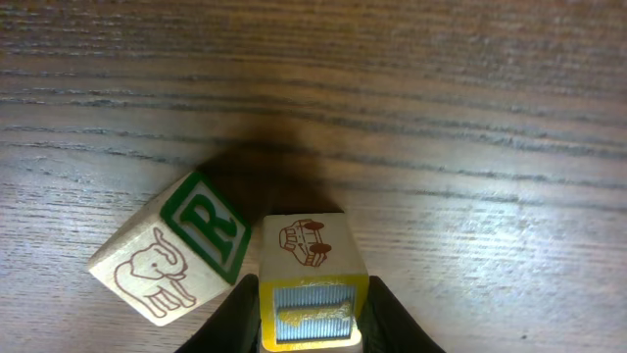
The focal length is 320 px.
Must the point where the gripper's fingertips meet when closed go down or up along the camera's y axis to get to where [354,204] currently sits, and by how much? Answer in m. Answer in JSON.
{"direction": "up", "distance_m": 0.025}

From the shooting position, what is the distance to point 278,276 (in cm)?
8.2

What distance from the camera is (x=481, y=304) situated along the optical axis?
12.9 centimetres

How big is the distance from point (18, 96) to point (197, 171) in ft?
0.189

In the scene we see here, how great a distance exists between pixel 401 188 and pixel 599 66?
65 millimetres

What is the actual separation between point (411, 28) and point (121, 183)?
0.343ft

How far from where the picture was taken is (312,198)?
0.110 meters

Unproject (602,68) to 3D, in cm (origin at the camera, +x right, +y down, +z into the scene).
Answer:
(8.3, -3.0, 9.0)

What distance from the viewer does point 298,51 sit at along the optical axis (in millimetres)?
89

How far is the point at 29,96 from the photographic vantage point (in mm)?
97

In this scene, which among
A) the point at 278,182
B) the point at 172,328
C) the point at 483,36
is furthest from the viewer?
the point at 172,328

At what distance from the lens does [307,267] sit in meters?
0.085

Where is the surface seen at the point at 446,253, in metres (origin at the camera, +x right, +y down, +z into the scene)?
(0.051, 0.029, 0.118)

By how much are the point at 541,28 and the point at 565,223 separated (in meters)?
0.068

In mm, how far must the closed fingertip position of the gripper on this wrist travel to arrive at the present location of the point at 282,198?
32

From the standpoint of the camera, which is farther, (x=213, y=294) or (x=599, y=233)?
(x=599, y=233)

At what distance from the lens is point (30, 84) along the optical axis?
95 millimetres

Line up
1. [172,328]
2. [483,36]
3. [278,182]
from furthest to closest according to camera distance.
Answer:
[172,328] > [278,182] > [483,36]

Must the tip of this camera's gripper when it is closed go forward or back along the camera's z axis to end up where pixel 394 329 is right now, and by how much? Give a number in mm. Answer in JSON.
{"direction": "back", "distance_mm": 31}

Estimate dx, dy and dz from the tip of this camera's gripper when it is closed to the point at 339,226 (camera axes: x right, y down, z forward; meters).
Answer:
(0.010, -0.018, 0.009)

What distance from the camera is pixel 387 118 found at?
97mm

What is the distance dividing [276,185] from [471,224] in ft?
0.231

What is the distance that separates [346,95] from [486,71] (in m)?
0.040

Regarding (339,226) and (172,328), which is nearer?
(339,226)

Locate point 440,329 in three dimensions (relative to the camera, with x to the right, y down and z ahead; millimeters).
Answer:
(56, 66, 136)

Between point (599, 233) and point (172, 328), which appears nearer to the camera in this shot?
point (599, 233)

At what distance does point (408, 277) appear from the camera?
124 mm
